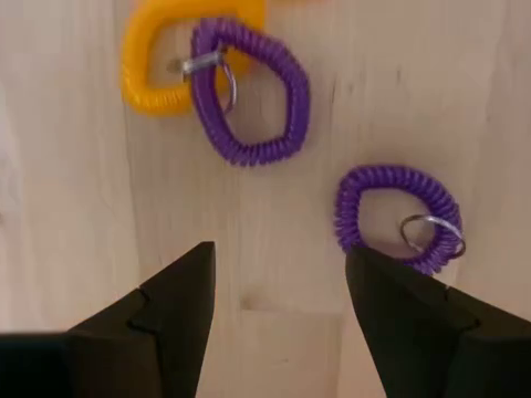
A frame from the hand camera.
Prompt: Which direction and how far sideways to align the fingertips with the purple coil at (220, 32)? [mm]
Response: 21 millimeters left.

Prompt: Looking down the gripper's axis, how far ahead of the tips is the yellow coil at (154, 100)? [mm]
Response: 43 millimeters.

Prompt: At what distance from the camera does the purple coil at (220, 32) appear? [mm]
Response: 117 millimeters.

Prompt: Which direction and how far sideways to align the fingertips with the yellow coil at (154, 100)? [mm]
Response: 47 millimeters left.

Prompt: To center the gripper's aim on the yellow coil at (154, 100), which vertical direction in the camera picture?
Response: Up.

Prompt: The purple coil at (220, 32): does the gripper go up or down in its camera picture to point straight at it?
Response: Up.

